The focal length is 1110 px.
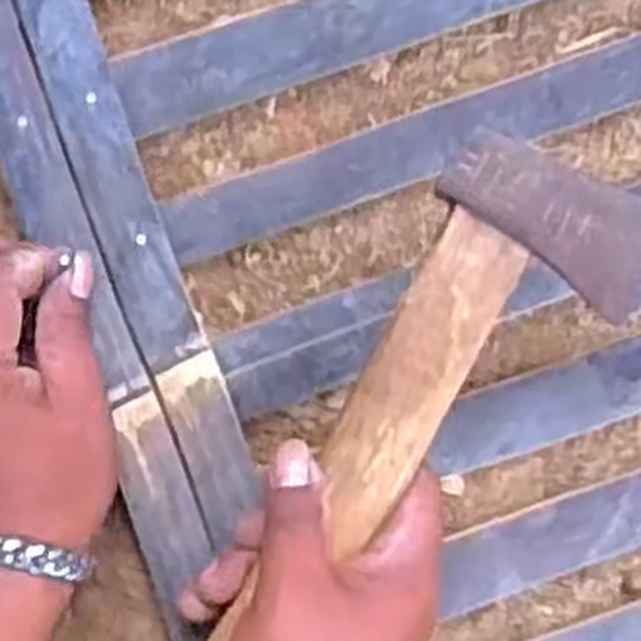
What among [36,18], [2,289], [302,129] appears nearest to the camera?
[2,289]

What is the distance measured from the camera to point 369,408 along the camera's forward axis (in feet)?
1.398

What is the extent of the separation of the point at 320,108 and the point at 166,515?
18.6 centimetres

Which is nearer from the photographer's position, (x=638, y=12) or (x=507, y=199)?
(x=507, y=199)

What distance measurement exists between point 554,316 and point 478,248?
0.105 m

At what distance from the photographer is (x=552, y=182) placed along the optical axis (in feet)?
1.382

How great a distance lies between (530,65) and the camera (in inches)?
19.81

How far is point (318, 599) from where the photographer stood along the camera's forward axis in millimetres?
390

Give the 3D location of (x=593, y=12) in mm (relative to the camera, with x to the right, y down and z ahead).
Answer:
(122, -138, 511)

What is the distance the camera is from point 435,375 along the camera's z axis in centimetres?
42.5

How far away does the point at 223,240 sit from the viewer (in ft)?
1.551

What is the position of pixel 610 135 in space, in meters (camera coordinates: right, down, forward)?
(0.129, -0.083, 0.511)

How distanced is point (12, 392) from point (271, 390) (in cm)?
12.1

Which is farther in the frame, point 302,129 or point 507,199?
point 302,129

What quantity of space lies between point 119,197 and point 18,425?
107 millimetres

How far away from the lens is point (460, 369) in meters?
0.425

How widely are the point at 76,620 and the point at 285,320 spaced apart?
0.514ft

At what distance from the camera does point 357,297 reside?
1.585ft

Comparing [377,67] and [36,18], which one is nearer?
[36,18]

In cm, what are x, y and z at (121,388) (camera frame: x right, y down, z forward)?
(-8.0, 2.8, 44.5)

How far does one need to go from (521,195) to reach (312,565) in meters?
0.157

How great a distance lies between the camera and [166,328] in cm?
45.0

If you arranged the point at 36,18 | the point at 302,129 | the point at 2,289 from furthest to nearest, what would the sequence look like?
the point at 302,129
the point at 36,18
the point at 2,289
